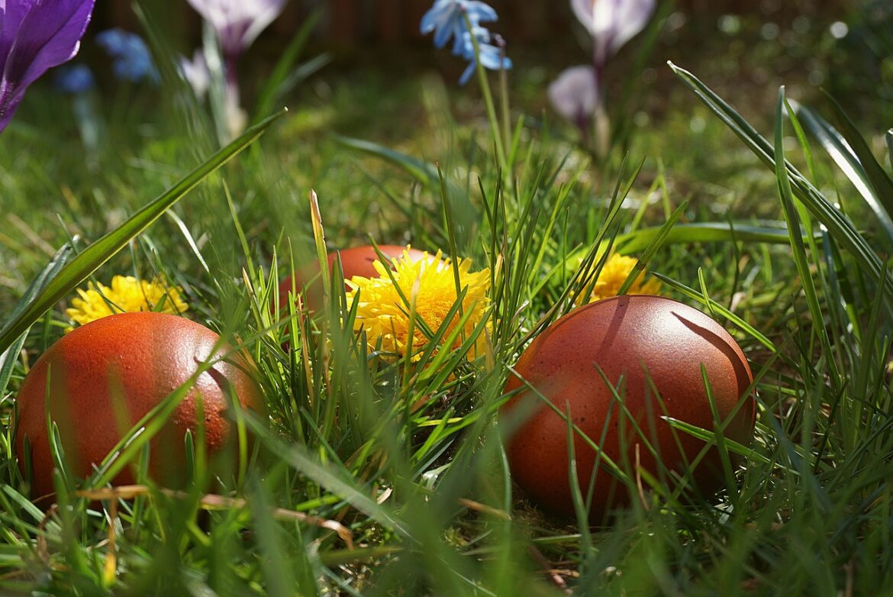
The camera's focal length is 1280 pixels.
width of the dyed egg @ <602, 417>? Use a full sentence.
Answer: Side to side, the width of the dyed egg @ <602, 417> is about 1.6 inches.
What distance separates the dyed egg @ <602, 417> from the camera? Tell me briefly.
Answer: The dyed egg @ <602, 417> is at a depth of 11.0 inches.
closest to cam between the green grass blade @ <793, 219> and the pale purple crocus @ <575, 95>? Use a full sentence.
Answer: From the camera's viewpoint, the closer of the green grass blade @ <793, 219> and the pale purple crocus @ <575, 95> is the green grass blade.
